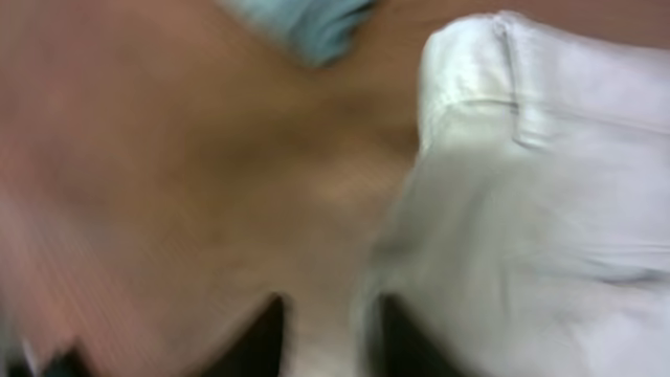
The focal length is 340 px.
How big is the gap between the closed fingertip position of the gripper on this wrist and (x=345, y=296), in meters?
0.191

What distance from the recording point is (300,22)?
0.937ft

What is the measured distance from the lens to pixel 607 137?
236 mm

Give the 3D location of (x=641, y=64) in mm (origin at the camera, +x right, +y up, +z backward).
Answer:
(218, 87, -238)

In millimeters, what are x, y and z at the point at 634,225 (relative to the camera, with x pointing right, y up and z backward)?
(201, -25, -223)

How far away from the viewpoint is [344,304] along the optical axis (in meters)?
0.277

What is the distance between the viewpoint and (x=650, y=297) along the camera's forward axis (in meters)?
0.216

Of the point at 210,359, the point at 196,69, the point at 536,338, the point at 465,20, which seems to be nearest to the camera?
the point at 536,338

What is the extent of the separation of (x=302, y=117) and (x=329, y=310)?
17.2 cm

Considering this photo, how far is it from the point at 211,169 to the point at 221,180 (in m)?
0.017

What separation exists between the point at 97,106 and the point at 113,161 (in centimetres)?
7.9

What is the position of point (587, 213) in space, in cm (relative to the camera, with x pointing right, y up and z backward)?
(17.7, -1.8, -23.2)

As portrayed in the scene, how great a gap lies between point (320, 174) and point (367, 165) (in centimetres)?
4.3

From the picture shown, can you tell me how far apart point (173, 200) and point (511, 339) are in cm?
32.2

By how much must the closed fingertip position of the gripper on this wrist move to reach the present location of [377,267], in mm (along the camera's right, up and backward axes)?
(37, -30, -178)

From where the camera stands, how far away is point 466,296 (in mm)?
245

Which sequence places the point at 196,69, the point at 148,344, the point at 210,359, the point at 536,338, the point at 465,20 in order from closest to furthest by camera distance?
the point at 536,338
the point at 465,20
the point at 210,359
the point at 148,344
the point at 196,69

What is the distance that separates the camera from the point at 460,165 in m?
0.263

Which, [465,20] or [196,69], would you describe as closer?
[465,20]

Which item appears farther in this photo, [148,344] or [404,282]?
[148,344]

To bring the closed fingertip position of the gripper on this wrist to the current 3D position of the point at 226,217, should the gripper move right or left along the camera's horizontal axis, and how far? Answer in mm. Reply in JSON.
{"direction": "left", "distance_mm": 100}

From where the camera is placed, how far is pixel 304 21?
0.939 ft

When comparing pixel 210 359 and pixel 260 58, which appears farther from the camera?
pixel 260 58

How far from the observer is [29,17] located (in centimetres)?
47.2

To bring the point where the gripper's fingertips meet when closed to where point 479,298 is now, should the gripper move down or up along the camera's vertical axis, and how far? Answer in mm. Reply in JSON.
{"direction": "down", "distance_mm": 45}

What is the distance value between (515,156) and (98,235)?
42.0 cm

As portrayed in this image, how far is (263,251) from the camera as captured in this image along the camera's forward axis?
1.006 ft
